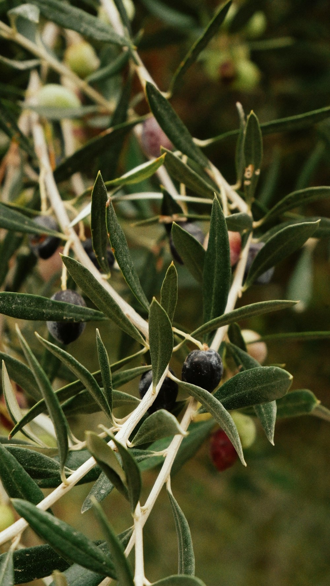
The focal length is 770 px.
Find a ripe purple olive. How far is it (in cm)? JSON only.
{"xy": [64, 327], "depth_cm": 27.6}
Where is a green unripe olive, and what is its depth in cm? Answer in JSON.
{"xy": [57, 97], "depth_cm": 38.6}
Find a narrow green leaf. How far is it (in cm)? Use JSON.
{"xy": [49, 400], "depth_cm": 22.5}
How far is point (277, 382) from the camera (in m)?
0.236
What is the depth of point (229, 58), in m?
0.500
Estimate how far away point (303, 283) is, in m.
0.440
